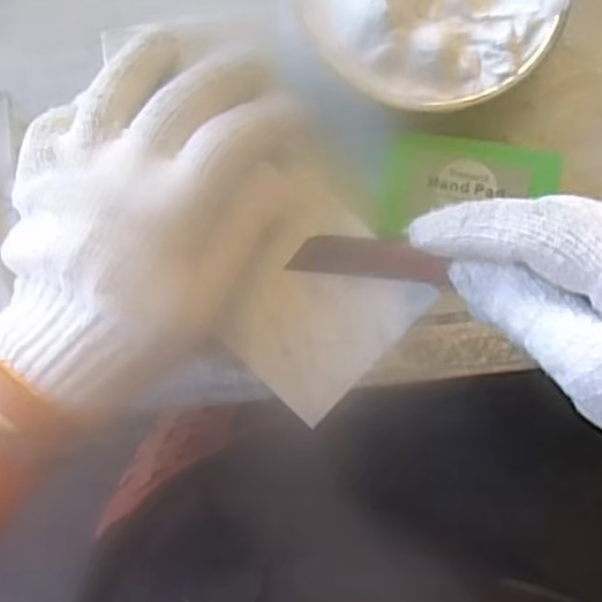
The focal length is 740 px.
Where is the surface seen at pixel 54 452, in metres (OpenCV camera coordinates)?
(-0.097, 0.059, 0.282)

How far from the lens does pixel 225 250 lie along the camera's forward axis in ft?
0.94

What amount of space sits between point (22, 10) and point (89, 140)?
0.693ft

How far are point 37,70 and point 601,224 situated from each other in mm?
335

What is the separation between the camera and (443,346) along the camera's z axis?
1.435ft

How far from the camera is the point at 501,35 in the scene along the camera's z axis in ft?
1.34

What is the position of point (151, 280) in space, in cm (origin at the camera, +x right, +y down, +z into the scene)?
(-5.6, -0.8, 26.9)

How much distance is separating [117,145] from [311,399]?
5.10 inches

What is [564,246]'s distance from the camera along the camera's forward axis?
0.28 meters

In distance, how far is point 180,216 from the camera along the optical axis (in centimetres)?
27.2

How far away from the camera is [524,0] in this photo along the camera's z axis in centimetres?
41.2

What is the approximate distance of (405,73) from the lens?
400mm

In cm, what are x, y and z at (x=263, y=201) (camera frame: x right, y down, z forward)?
(-1.6, -4.1, 29.4)

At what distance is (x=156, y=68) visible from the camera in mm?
305

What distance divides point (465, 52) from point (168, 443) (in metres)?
0.41

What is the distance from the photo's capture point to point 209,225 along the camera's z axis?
278mm

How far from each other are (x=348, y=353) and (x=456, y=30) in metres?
0.21

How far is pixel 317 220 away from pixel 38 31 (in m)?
0.25
